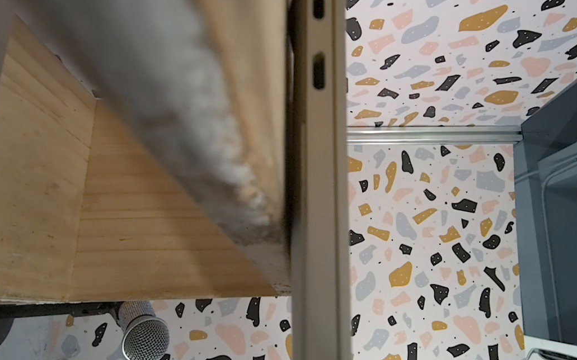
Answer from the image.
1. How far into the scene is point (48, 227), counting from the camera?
approx. 0.345 metres
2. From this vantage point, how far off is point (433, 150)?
approx. 0.785 metres
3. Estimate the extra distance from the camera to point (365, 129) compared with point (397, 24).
approx. 0.284 metres
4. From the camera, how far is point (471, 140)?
approx. 0.768 metres
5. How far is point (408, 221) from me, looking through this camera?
approx. 0.774 metres
